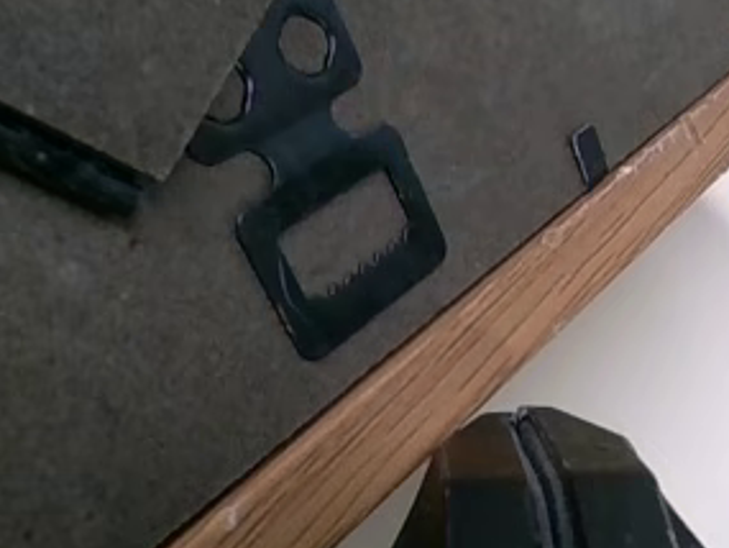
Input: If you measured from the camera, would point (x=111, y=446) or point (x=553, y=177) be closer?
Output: Point (x=111, y=446) is closer to the camera.
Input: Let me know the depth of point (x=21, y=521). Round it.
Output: I'd say 0.08 m.
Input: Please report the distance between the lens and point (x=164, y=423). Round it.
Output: I'd estimate 0.09 m.
